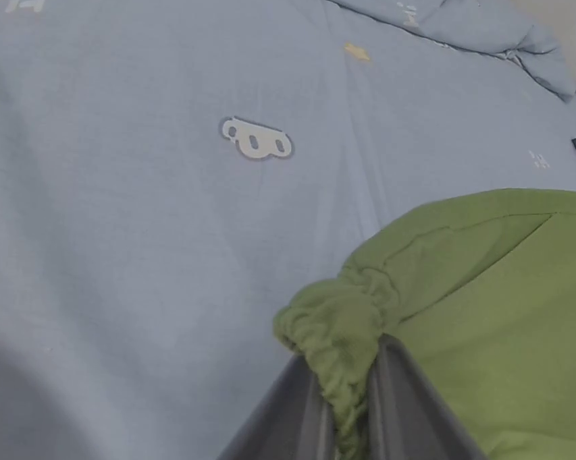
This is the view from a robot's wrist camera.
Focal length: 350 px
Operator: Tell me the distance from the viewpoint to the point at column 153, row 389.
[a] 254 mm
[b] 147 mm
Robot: [b]
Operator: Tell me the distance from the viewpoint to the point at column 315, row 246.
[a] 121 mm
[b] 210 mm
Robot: [b]
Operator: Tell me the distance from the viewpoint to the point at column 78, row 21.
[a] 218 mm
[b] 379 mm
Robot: [a]
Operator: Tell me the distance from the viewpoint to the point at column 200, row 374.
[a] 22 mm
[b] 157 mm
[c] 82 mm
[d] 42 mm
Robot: [b]
